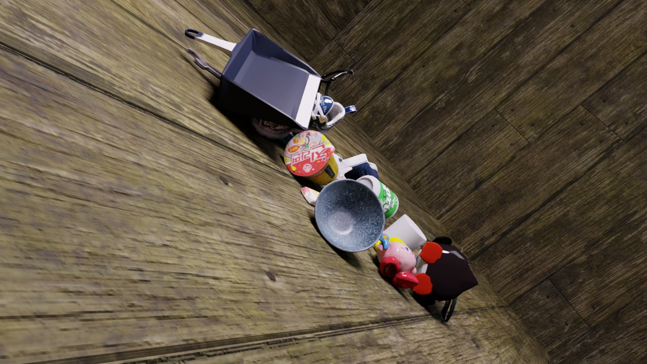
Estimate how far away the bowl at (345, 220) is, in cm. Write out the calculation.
Endpoints: (349, 179), (349, 252)
True size: about 13.4 cm
Size in the image = 252 - 179 = 73 px
Focal length: about 460 px
Distance = focal length * true size / size in the image = 460 * 13.4 / 73 = 84.4 cm
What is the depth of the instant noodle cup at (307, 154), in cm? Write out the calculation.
Endpoints: (283, 161), (337, 162)
True size: about 11.4 cm
Size in the image = sqrt((337 - 283)^2 + (162 - 161)^2) = 54 px
Distance = focal length * true size / size in the image = 460 * 11.4 / 54 = 97.1 cm
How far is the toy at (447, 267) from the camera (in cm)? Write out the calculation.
Endpoints: (445, 236), (445, 300)
True size: about 15.3 cm
Size in the image = 300 - 236 = 64 px
Distance = focal length * true size / size in the image = 460 * 15.3 / 64 = 110.0 cm
